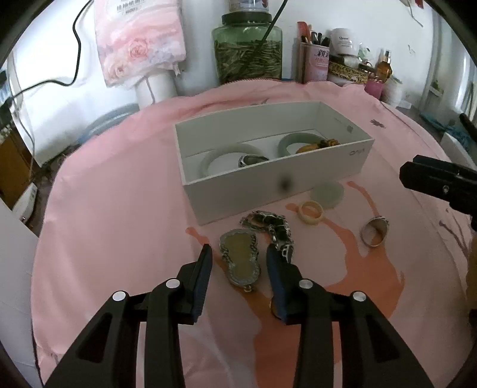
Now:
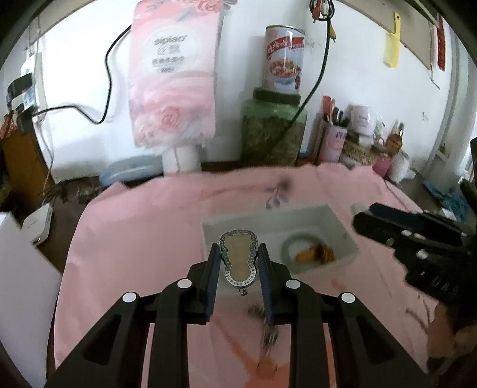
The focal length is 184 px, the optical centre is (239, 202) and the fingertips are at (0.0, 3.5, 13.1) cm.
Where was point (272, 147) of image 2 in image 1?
[249, 62]
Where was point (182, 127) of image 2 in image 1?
[151, 54]
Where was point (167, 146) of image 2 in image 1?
[138, 76]
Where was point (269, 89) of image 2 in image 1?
[236, 10]
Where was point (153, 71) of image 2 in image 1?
[118, 16]
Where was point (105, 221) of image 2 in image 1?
[80, 169]
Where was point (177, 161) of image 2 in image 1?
[151, 92]
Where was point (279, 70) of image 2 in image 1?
out of view
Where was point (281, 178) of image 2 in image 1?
[266, 90]
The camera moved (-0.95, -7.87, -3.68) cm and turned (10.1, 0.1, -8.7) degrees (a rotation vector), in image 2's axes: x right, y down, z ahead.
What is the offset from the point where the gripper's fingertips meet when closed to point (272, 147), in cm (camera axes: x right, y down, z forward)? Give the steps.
In image 1: (249, 62)
Lens distortion: too large to triangulate
Depth by eye ≈ 30.4 cm
Right of the camera ≈ 5.7 cm
Down from the camera ≈ -9.6 cm
Offset = (right, down, depth) − fingertips = (5.7, -9.6, 30.4) − (0.0, 3.5, 13.1) = (5.7, -13.1, 17.3) cm
Between the fingers? no
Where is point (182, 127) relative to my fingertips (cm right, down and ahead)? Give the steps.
In image 1: (151, 54)
Lens distortion: too large to triangulate
Depth by eye ≈ 23.9 cm
Right of the camera ≈ -8.2 cm
Down from the camera ≈ -10.8 cm
Offset = (right, down, depth) − fingertips = (-8.2, -10.8, 23.9) − (0.0, 3.5, 13.1) = (-8.2, -14.3, 10.8) cm
Between the fingers? no
